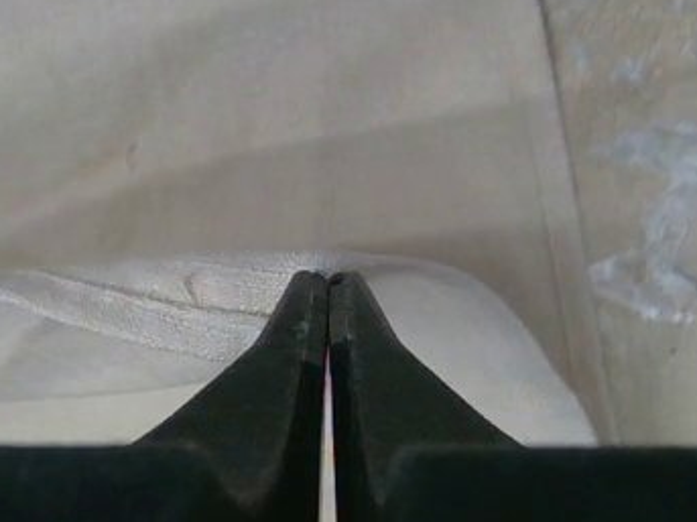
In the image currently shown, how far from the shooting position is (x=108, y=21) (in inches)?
10.56

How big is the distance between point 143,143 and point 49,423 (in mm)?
114

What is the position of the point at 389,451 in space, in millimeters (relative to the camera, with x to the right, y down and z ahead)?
(3, 16, 77)

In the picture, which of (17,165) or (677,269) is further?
(17,165)

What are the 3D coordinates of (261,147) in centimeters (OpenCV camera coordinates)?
(-2.7, -3.5, 27.0)

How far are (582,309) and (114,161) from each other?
0.503 feet

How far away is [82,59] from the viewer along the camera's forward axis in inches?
10.81

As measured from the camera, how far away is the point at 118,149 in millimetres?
283

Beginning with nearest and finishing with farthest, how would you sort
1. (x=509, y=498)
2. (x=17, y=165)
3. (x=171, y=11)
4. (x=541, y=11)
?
(x=509, y=498), (x=541, y=11), (x=171, y=11), (x=17, y=165)

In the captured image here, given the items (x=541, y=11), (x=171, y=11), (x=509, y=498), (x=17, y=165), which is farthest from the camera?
(x=17, y=165)

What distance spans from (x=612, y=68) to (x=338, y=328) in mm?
153

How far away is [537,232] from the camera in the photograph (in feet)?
0.845

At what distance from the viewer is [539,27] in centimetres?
23.7

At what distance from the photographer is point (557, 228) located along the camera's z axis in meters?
0.256

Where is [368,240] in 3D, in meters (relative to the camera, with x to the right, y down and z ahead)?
(0.006, -0.007, 0.272)

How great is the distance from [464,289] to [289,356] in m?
0.167

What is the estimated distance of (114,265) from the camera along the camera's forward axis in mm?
294

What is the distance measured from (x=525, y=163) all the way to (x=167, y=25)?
0.376 feet

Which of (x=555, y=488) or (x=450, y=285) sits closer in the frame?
(x=555, y=488)

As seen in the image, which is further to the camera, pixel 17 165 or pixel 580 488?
pixel 17 165

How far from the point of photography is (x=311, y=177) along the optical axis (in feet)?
0.884

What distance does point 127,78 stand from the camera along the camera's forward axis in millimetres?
273

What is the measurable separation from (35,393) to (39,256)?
0.050 m
